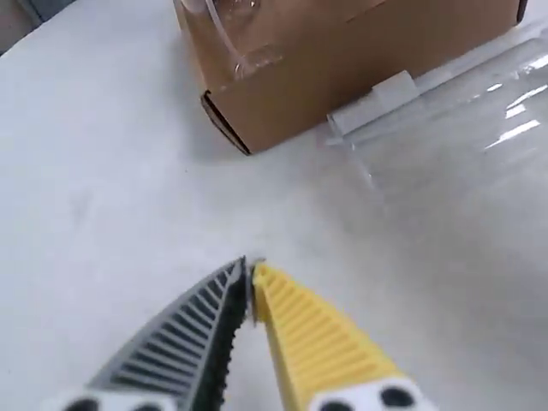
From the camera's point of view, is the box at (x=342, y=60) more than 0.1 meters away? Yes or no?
yes
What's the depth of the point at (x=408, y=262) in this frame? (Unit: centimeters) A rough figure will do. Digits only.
18
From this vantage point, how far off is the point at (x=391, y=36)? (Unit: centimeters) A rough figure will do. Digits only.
20
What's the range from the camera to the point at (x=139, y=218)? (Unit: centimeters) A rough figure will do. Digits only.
26
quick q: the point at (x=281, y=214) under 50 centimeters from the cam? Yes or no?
yes
